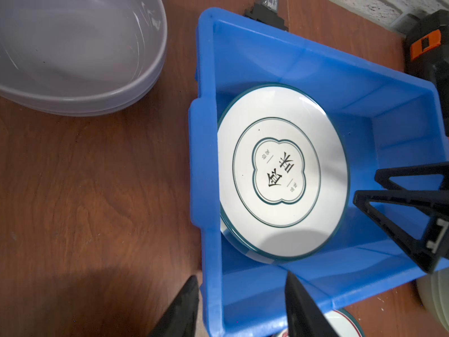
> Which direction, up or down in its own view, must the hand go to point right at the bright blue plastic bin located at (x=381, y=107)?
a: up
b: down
a: up
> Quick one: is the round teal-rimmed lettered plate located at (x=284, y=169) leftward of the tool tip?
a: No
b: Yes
a: No
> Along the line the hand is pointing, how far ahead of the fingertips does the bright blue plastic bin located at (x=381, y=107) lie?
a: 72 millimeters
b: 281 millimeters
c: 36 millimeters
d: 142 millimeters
b: 281 millimeters
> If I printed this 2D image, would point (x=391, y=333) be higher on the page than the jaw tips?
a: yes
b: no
b: no
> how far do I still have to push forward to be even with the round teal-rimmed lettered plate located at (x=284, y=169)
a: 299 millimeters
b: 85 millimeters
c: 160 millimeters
c: 160 millimeters
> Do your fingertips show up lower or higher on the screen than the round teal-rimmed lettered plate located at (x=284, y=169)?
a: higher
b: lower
b: lower
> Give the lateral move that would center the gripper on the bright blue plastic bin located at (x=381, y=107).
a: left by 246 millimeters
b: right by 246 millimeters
b: right by 246 millimeters
